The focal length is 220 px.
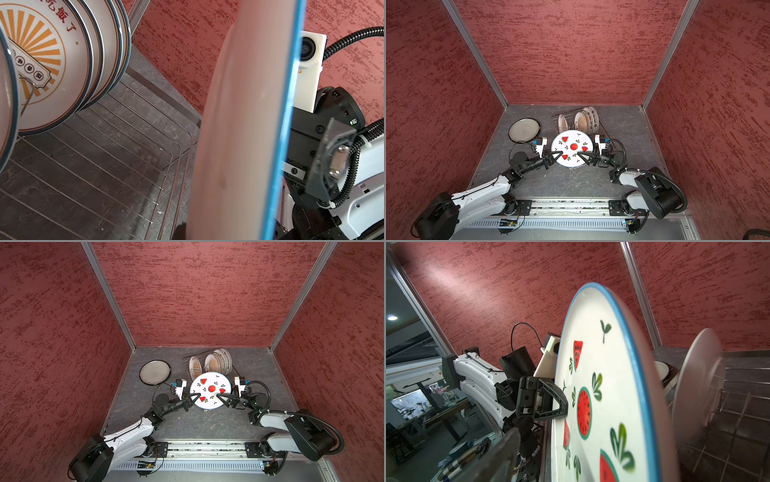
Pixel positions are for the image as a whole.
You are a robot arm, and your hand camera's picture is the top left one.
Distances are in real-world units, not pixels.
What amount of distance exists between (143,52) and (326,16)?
0.624 metres

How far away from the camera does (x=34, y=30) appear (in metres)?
0.271

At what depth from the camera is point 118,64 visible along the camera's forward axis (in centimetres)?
31.4

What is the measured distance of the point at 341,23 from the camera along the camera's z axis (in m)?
0.580

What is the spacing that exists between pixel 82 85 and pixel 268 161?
277mm

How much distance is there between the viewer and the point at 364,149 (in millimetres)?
300

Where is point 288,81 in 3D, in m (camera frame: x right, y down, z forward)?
(0.025, -0.010, 0.057)

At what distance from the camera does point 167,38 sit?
80.6 centimetres

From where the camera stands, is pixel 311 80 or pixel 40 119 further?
pixel 40 119

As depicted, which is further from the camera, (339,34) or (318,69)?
(339,34)

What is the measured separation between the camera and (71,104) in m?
0.283

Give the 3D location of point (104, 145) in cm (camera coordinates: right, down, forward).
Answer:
(-14.8, 4.0, 38.8)

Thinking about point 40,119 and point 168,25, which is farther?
point 168,25

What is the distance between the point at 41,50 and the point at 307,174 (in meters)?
0.333

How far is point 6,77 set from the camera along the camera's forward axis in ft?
0.507

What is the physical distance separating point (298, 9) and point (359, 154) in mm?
322

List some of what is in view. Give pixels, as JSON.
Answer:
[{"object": "silver wire rack", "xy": [109, 169]}]

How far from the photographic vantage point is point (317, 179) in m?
0.217
